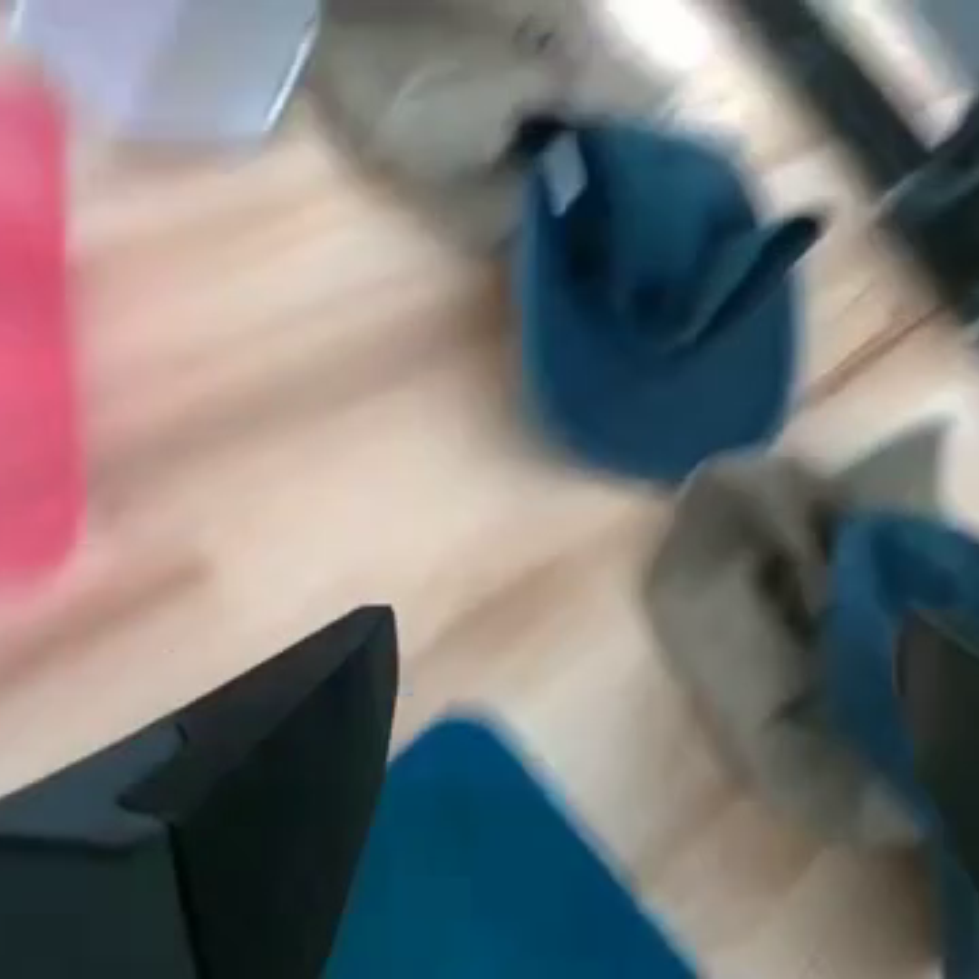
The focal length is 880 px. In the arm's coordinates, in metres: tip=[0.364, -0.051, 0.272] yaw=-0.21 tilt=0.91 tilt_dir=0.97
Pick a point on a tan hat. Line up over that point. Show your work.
Tan hat: pixel (738, 586)
Spot straight below the gripper: (284, 847)
Error right in the image ~ 0.188 m
Error up in the image ~ 0.121 m
Image right, in the arm's axes = (cos(yaw), sin(yaw)) = (cos(-0.21), sin(-0.21)) = (0.978, -0.208)
Image up, in the arm's axes = (-sin(yaw), cos(yaw)) = (0.208, 0.978)
Move = error right * image right + error up * image up = 0.188 * (0.978, -0.208) + 0.121 * (0.208, 0.978) = (0.209, 0.079) m
New position = tip + move = (0.364, -0.051) + (0.209, 0.079) = (0.573, 0.028) m
Length of the move = sqrt(0.209**2 + 0.079**2) = 0.223 m
Lined up before the move (within 0.02 m)? 0.223 >= 0.02, so no
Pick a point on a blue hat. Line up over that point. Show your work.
Blue hat: pixel (654, 267)
Spot straight below the gripper: (284, 847)
Error right in the image ~ 0.139 m
Error up in the image ~ 0.284 m
Image right, in the arm's axes = (cos(yaw), sin(yaw)) = (cos(-0.21), sin(-0.21)) = (0.978, -0.208)
Image up, in the arm's axes = (-sin(yaw), cos(yaw)) = (0.208, 0.978)
Move = error right * image right + error up * image up = 0.139 * (0.978, -0.208) + 0.284 * (0.208, 0.978) = (0.195, 0.249) m
New position = tip + move = (0.364, -0.051) + (0.195, 0.249) = (0.559, 0.198) m
Length of the move = sqrt(0.195**2 + 0.249**2) = 0.316 m
Lined up before the move (within 0.02 m)? 0.316 >= 0.02, so no
